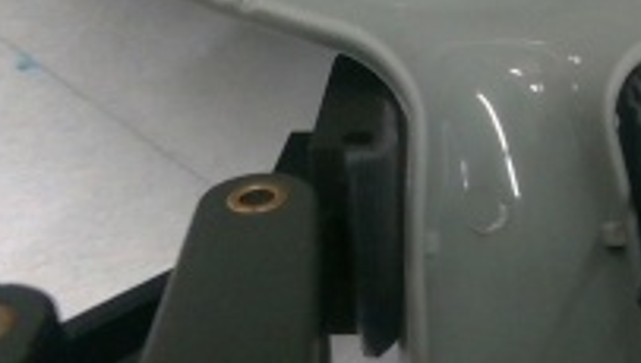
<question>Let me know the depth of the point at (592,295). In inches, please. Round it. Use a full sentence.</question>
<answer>The z-distance from the camera to the point at (592,295) is 3 in.</answer>
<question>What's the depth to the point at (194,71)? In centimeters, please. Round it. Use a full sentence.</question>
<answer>Looking through the camera, the point at (194,71) is about 13 cm away.</answer>
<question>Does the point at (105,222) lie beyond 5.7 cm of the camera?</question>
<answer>yes</answer>
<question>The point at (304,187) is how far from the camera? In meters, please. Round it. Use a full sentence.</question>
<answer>Relative to the camera, the point at (304,187) sits at a depth of 0.08 m.</answer>
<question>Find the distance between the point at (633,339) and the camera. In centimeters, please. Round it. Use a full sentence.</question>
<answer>The point at (633,339) has a depth from the camera of 8 cm.</answer>
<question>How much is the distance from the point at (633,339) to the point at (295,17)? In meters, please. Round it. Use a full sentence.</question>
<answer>The distance of the point at (633,339) from the point at (295,17) is about 0.06 m.</answer>
